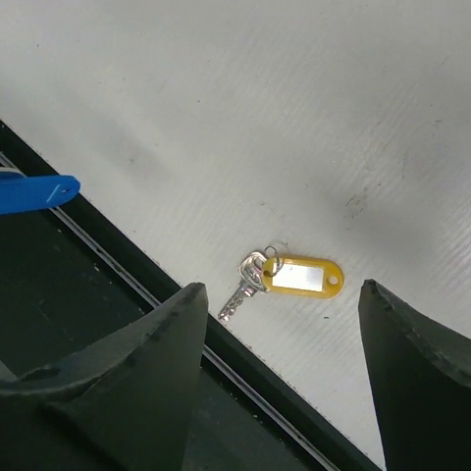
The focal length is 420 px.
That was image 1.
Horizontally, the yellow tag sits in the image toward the right.
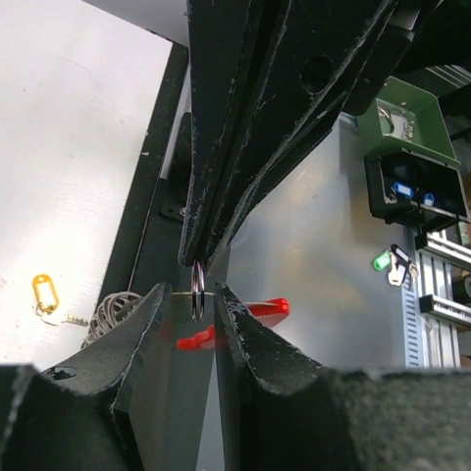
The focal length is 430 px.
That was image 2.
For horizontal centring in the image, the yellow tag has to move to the right.
